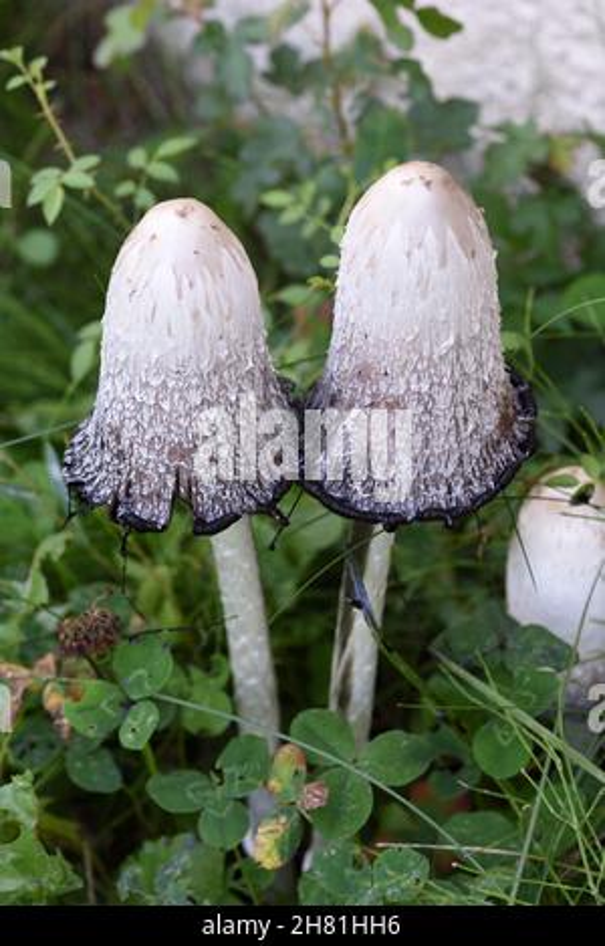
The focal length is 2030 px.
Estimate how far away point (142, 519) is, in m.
0.475
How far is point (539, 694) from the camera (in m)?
0.531
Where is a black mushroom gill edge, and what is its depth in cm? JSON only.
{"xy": [452, 511], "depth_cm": 46.9}
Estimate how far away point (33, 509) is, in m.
0.634
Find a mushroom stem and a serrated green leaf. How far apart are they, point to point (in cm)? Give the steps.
Mushroom stem: at (247, 630), depth ≈ 54.8 cm
Serrated green leaf: at (396, 757), depth ≈ 53.1 cm
Gap in the image plane ≈ 5.1 cm
Depth gap = 54.8 - 53.1 = 1.7 cm
Total distance = √(gap in the image plane² + depth gap²) = √(5.1² + 1.7²) = 5.4 cm
